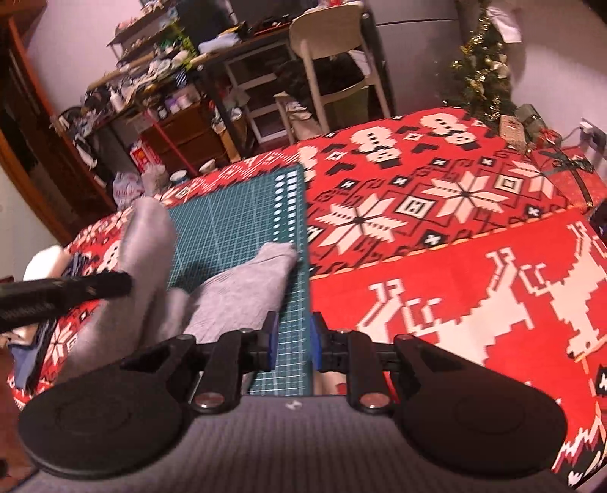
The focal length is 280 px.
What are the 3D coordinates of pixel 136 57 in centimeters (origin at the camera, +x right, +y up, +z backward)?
(-113.8, 140.4, -145.6)

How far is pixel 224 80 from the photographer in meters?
1.590

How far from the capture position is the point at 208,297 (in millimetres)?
255

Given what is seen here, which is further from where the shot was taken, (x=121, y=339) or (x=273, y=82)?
(x=273, y=82)

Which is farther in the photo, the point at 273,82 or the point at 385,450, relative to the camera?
the point at 273,82

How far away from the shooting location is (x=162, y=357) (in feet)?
0.244

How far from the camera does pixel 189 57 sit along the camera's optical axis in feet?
4.476

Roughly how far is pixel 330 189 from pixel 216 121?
1.552 meters

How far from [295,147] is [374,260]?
0.314m

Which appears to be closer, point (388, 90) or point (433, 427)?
point (433, 427)

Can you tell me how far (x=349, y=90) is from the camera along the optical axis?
95.5 centimetres

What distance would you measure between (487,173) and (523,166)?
0.062 metres

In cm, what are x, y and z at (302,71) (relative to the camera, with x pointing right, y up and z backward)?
(3.5, 62.5, -84.7)

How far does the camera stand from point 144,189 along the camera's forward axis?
1.845 m

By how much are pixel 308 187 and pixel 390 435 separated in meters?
0.353

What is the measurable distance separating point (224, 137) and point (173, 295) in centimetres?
164.6

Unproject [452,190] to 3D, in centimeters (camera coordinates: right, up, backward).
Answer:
(18.2, 6.7, -27.8)

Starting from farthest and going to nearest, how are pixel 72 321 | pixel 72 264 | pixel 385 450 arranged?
pixel 72 264 > pixel 72 321 > pixel 385 450

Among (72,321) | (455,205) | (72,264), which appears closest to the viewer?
(455,205)

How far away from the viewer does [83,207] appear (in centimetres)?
226.9

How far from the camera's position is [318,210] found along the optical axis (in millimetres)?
334

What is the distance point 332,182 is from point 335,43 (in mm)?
797

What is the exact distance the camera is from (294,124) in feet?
5.308
